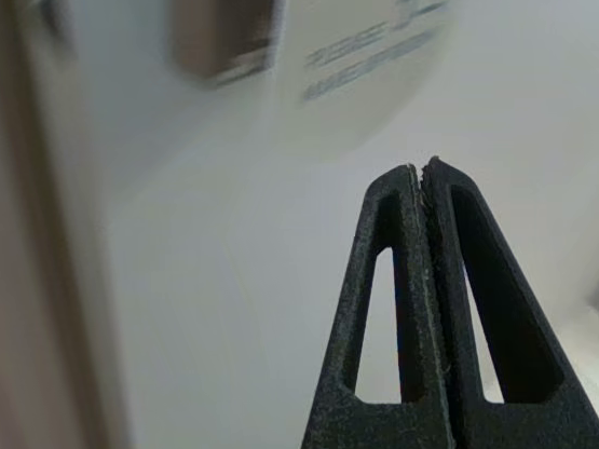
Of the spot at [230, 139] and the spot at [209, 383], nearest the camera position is the spot at [230, 139].
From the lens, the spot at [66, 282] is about 35.0 cm away.
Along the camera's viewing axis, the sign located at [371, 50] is 33.3 cm out.
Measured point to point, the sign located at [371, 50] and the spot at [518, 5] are 12.1 cm apart.
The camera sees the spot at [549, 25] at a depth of 44.1 cm.
